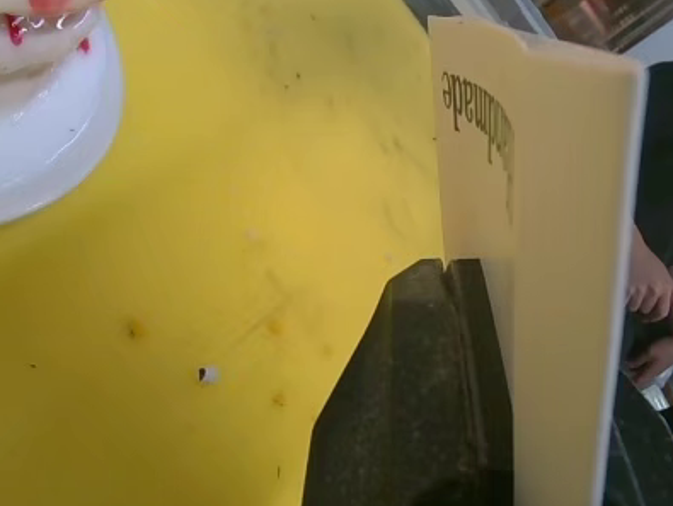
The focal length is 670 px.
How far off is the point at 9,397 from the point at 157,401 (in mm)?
31

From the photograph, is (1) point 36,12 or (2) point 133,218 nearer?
(1) point 36,12

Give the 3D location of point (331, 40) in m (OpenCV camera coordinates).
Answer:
(-0.002, -0.103, 0.321)

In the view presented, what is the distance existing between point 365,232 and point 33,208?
0.14m

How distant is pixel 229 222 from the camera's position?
8.01 inches

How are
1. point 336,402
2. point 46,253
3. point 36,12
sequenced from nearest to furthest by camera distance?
1. point 336,402
2. point 36,12
3. point 46,253

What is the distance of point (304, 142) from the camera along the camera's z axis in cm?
25.7

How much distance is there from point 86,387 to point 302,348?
0.07 m

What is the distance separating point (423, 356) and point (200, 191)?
14.5 cm

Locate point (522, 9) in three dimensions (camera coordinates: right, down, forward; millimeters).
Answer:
(153, -202, 532)

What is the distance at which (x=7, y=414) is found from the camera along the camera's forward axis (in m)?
0.13

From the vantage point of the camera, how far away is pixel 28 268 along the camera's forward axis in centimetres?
14.9

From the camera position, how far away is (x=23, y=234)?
0.501 feet

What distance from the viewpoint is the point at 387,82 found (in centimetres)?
34.6

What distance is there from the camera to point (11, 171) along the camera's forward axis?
14.5 cm

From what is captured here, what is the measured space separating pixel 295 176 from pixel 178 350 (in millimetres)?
94

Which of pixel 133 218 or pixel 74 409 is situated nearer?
pixel 74 409

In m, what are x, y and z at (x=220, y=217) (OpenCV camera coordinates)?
(-0.034, -0.011, 0.202)

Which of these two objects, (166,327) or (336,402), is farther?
(166,327)

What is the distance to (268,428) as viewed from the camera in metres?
0.17

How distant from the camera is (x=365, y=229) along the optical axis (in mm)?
258

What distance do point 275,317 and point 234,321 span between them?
0.02m

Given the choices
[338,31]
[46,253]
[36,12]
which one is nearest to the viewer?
[36,12]
